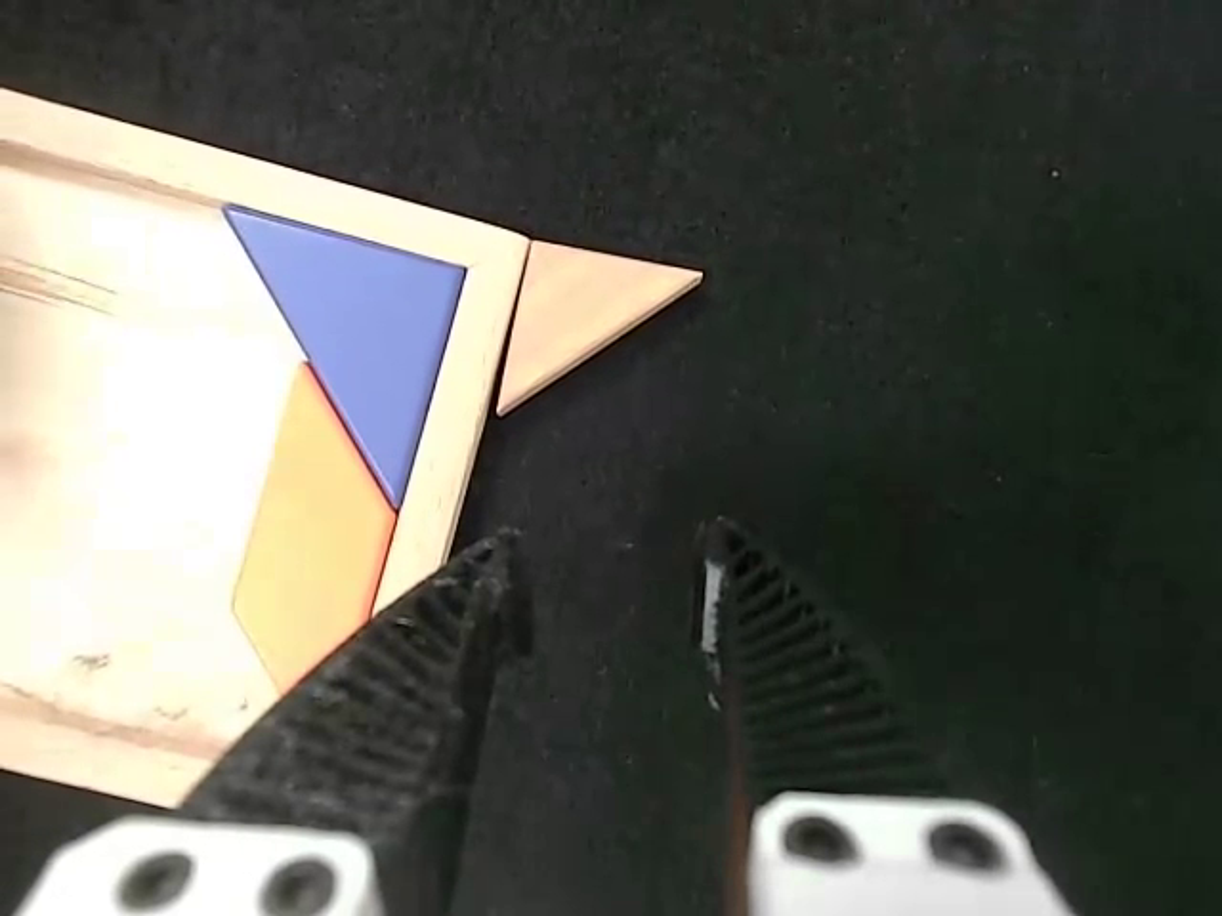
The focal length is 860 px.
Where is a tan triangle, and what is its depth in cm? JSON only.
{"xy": [583, 296], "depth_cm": 17.1}
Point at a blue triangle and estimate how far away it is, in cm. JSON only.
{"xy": [367, 306], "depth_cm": 17.1}
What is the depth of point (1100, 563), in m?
0.180
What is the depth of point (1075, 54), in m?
0.188
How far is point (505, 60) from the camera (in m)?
0.180
